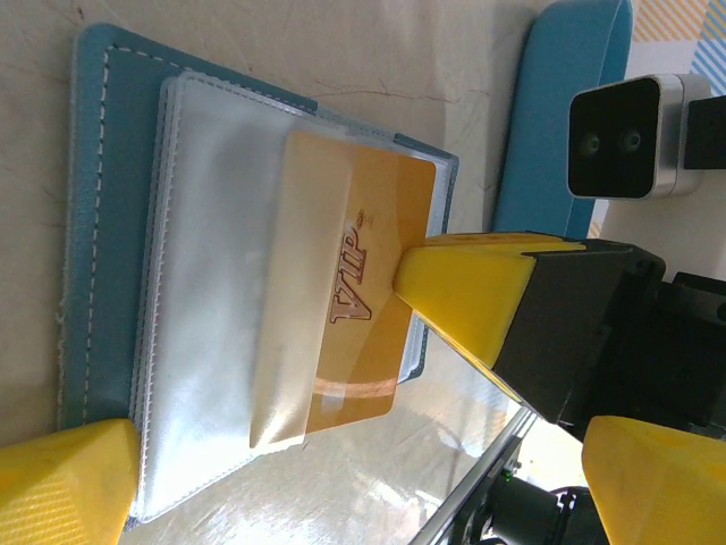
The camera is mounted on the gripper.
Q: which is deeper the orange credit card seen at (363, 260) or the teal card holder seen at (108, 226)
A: The orange credit card.
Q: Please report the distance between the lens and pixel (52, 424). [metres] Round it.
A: 0.08 metres.
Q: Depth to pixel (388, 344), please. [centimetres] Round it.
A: 15 centimetres.
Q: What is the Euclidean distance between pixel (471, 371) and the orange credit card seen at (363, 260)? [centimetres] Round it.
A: 22 centimetres.
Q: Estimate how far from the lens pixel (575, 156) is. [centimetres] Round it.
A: 18 centimetres.
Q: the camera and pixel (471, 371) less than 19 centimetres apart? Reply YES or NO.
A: NO.
